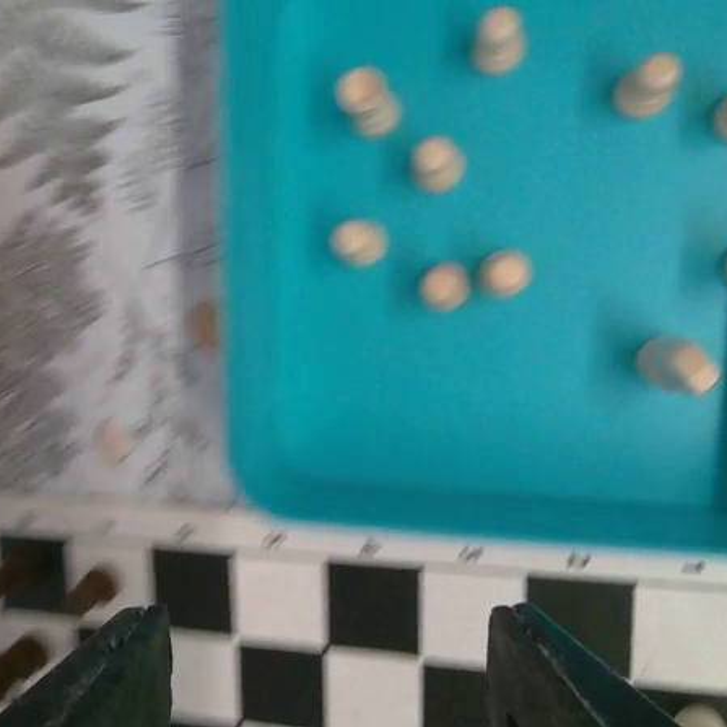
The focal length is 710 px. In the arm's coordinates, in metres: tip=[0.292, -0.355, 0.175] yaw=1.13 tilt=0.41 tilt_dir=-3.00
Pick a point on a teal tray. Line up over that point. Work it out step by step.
Teal tray: at (470, 422)
Spot straight below the gripper: (433, 438)
Error right in the picture ≈ 0.014 m
Error up in the picture ≈ 0.006 m
Picture right, in the arm's axes = (cos(yaw), sin(yaw)) = (cos(1.13), sin(1.13)) = (0.427, 0.904)
Picture up, in the arm's axes = (-sin(yaw), cos(yaw)) = (-0.904, 0.427)
Move = error right × picture right + error up × picture up = 0.014 × (0.427, 0.904) + 0.006 × (-0.904, 0.427) = (0.001, 0.015) m
Target = tip + move = (0.292, -0.355) + (0.001, 0.015) = (0.293, -0.340) m
Length of the move = √(0.001² + 0.015²) = 0.015 m
Lined up before moving (within 0.02 m)? 0.015 < 0.02, so yes
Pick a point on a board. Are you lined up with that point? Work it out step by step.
Board: at (327, 618)
Spot straight below the gripper: (433, 438)
Error right in the picture ≈ -0.040 m
Error up in the picture ≈ -0.072 m
Picture right, in the arm's axes = (cos(yaw), sin(yaw)) = (cos(1.13), sin(1.13)) = (0.427, 0.904)
Picture up, in the arm's axes = (-sin(yaw), cos(yaw)) = (-0.904, 0.427)
Move = error right × picture right + error up × picture up = -0.040 × (0.427, 0.904) + (-0.072) × (-0.904, 0.427) = (0.048, -0.067) m
Target = tip + move = (0.292, -0.355) + (0.048, -0.067) = (0.340, -0.422) m
Length of the move = √(0.048² + (-0.067)²) = 0.082 m
Lined up (within 0.02 m)? 0.082 ≥ 0.02, so no
